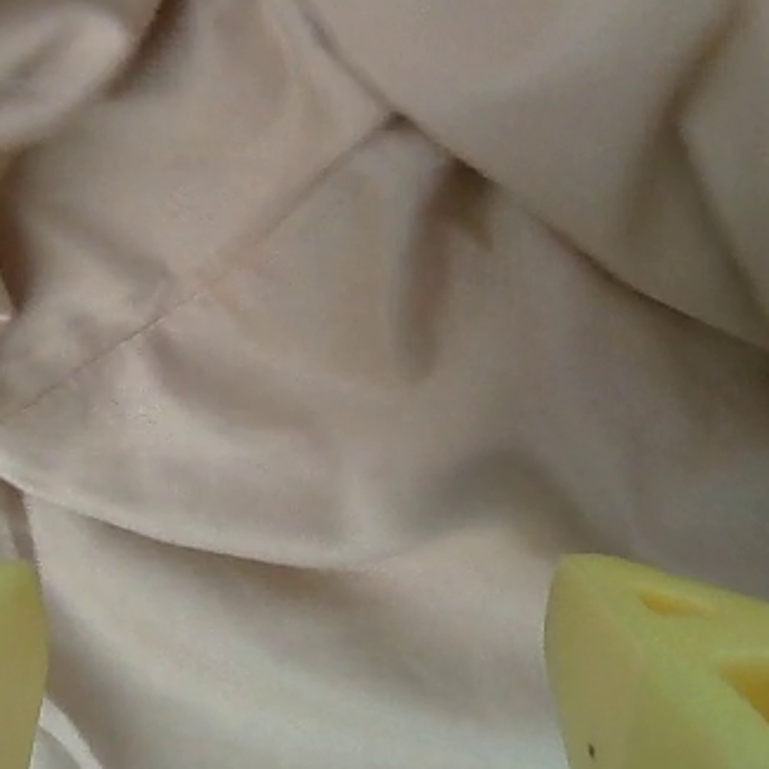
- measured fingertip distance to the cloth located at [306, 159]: 3 inches
